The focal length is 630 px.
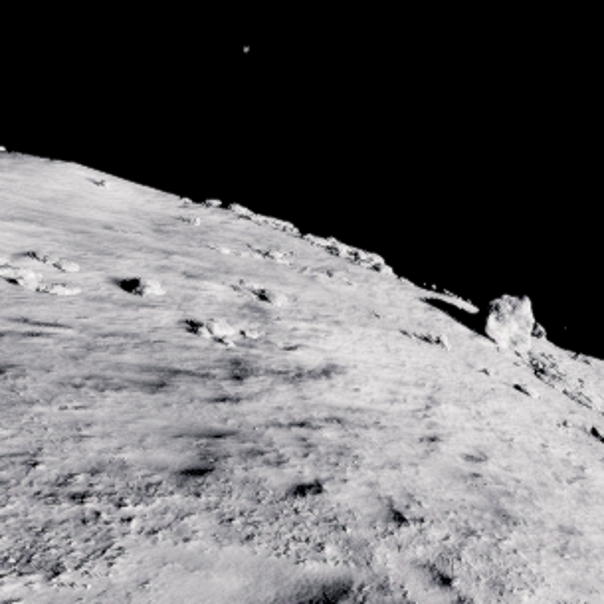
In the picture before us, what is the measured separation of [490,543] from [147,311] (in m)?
12.3

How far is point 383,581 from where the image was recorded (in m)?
5.13

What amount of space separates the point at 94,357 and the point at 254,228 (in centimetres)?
3227

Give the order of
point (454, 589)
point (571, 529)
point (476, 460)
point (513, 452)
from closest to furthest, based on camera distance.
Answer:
point (454, 589), point (571, 529), point (476, 460), point (513, 452)

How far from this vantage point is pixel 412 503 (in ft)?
24.2

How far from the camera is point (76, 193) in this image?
37.0 meters

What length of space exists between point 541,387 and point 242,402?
20.9 metres

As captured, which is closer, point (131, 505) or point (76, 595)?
point (76, 595)

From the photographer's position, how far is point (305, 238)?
43894mm

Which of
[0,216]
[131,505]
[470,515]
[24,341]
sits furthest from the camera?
[0,216]

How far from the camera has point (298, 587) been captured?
477 cm

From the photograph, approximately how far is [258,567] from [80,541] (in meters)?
1.29

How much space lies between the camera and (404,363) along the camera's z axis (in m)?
21.2

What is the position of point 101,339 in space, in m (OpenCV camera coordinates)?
(-3.77, 0.83, 13.51)

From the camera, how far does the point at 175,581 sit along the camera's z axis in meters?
4.54

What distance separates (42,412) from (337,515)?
372 centimetres

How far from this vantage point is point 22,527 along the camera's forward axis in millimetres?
4966

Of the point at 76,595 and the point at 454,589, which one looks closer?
the point at 76,595

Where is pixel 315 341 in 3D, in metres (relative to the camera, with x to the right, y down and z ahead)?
(0.57, 1.32, 19.94)

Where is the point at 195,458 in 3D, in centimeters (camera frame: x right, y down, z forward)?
(-113, 178, 733)

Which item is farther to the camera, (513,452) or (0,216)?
(0,216)

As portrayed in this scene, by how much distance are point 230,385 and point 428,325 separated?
66.0 feet

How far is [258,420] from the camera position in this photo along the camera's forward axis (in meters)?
9.87
